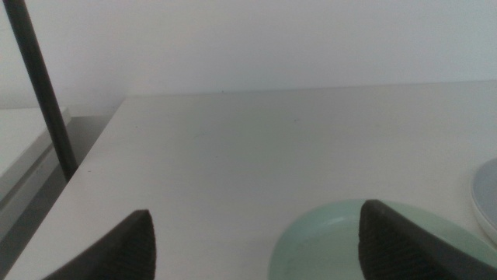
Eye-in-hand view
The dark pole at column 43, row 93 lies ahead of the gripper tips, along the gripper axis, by 27 cm.
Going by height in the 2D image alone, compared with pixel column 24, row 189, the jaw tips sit lower.
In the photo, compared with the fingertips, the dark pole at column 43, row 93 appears higher.
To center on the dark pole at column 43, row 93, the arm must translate left.
